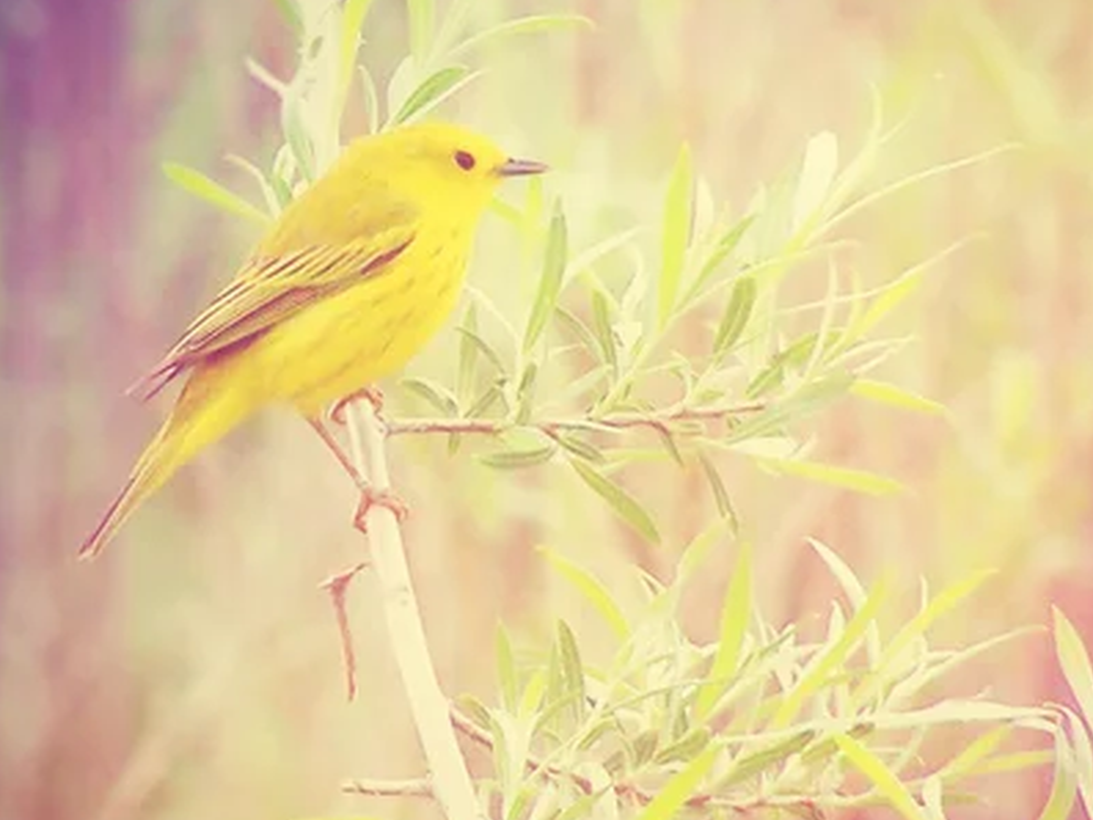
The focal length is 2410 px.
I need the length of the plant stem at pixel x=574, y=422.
74 millimeters.

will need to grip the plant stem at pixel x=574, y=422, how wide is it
3 millimeters.

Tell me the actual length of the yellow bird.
117 millimeters.

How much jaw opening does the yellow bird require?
38 millimeters.

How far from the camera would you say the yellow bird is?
486 millimeters.

